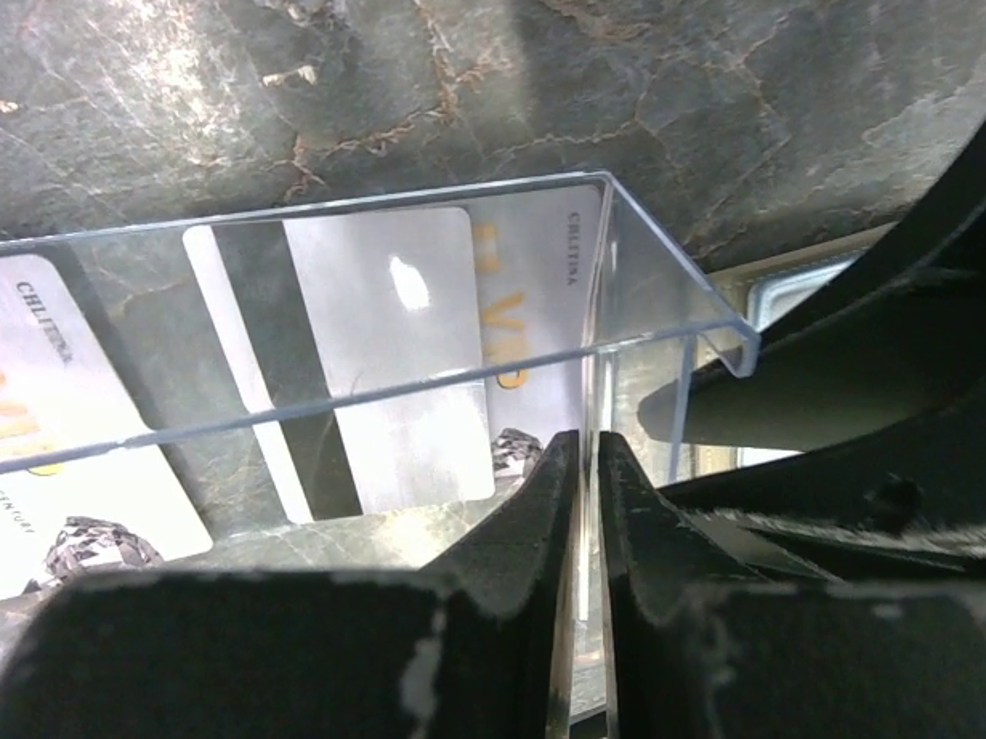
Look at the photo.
Relative to the gripper, the card at (18,393) is on the left.
